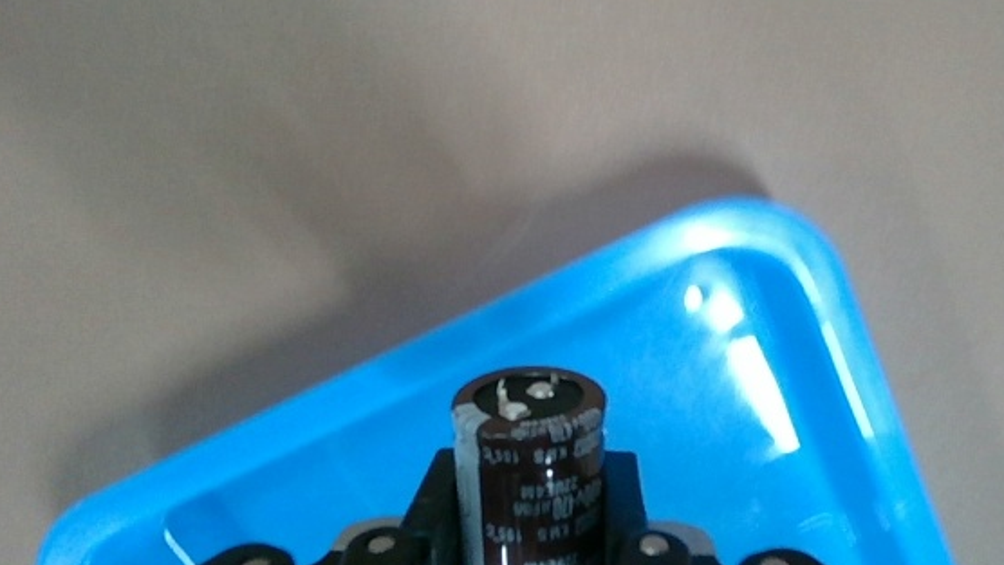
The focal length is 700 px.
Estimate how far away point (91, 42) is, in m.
0.194
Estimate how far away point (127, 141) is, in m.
0.202
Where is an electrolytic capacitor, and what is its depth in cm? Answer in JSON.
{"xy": [529, 508], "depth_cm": 13.1}
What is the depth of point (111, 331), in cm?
21.8
